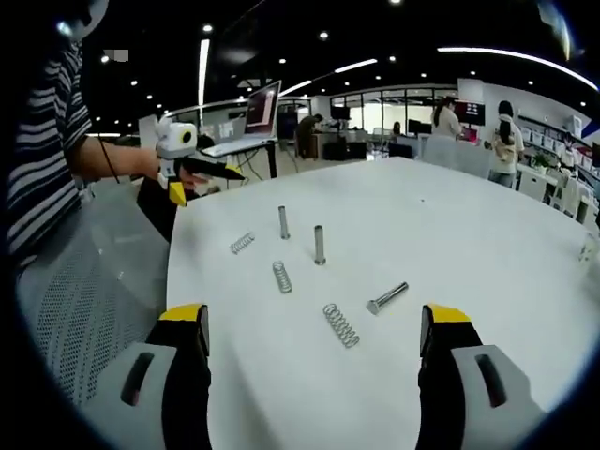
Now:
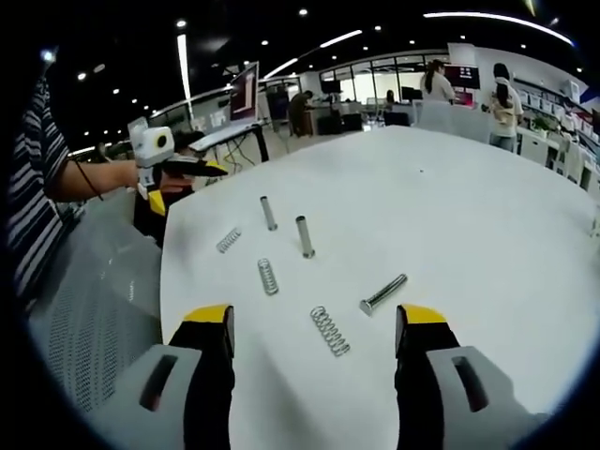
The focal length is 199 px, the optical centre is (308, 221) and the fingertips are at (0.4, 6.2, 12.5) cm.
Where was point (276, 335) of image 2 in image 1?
[290, 327]
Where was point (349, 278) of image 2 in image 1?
[357, 283]
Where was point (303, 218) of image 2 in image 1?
[320, 228]
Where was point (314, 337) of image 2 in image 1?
[326, 331]
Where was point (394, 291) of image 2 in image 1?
[397, 296]
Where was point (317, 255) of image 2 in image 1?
[327, 263]
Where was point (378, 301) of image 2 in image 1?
[385, 302]
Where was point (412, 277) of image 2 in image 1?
[412, 286]
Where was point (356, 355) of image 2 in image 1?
[364, 348]
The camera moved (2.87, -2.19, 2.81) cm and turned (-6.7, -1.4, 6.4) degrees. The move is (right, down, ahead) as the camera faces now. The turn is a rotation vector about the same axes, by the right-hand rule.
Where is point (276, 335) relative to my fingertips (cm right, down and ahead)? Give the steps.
Same point in image 1: (290, 327)
Lens distortion: too large to triangulate
Depth by eye ≈ 17.2 cm
Right of the camera ≈ -3.2 cm
Down from the camera ≈ 11.2 cm
From the fingertips = (right, down, depth) - fingertips = (-3.2, 11.2, 17.2) - (0.4, 6.2, 12.5) = (-3.6, 5.0, 4.7) cm
Between the fingers? no
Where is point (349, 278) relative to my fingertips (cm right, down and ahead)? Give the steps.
Same point in image 1: (357, 283)
Lens distortion: small
With the camera's turn undone = (357, 283) rotated by (6.7, 1.4, -6.4) degrees = (366, 253)
Parallax in y = 253 - 278 = -25 px
Pixels from centre = 253 - 221 = 32 px
Depth = (focal length · move down - pixels from centre · move ahead) / parallax = (199 · (-2.19) - 32 · 2.81) / (-25) = (-435.81 - 89.92) / (-25) = -525.73 / (-25) = 21.0 cm
Right of the camera ≈ 4.5 cm
Down from the camera ≈ 6.3 cm
From the fingertips = (right, down, depth) - fingertips = (4.5, 6.3, 21.0) - (0.4, 6.2, 12.5) = (4.1, 0.1, 8.5) cm
Between the fingers? no
